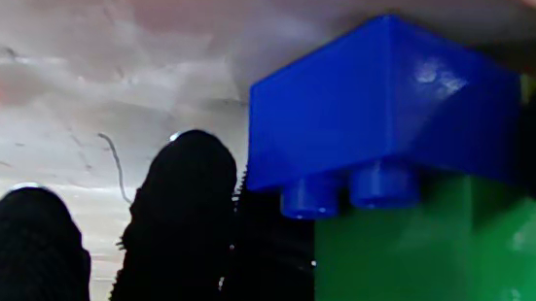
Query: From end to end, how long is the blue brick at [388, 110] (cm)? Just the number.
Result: 4.1
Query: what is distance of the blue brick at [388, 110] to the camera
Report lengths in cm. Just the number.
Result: 6.8
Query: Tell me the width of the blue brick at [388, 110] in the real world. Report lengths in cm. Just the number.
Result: 2.5
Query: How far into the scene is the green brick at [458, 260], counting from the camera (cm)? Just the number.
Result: 7.3
